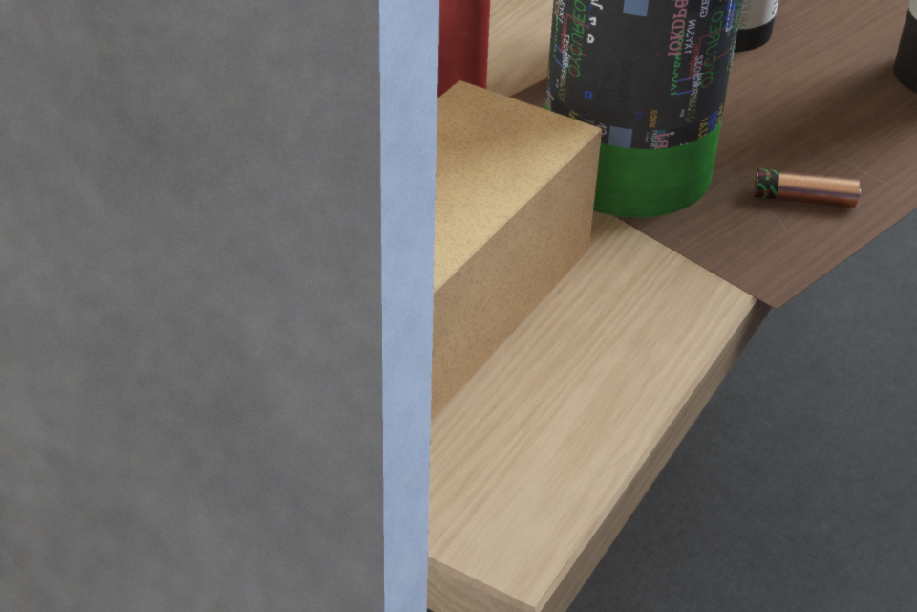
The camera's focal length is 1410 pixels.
Estimate depth: the surface at (731, 96). Reply in plain English. -> It's roughly 31.0 inches from the lens.
Estimate depth: the battery at (806, 187). Reply in plain English. -> It's roughly 27.6 inches from the lens.
Estimate depth: the surface at (453, 10). Reply in plain English. -> It's roughly 28.3 inches from the lens.
Estimate depth: the surface at (209, 197). Reply in plain English. -> It's roughly 11.5 inches from the lens.
Estimate depth: the surface at (902, 52). Reply in plain English. -> It's roughly 31.5 inches from the lens.
Estimate depth: the surface at (633, 112). Reply in plain English. -> It's roughly 25.9 inches from the lens.
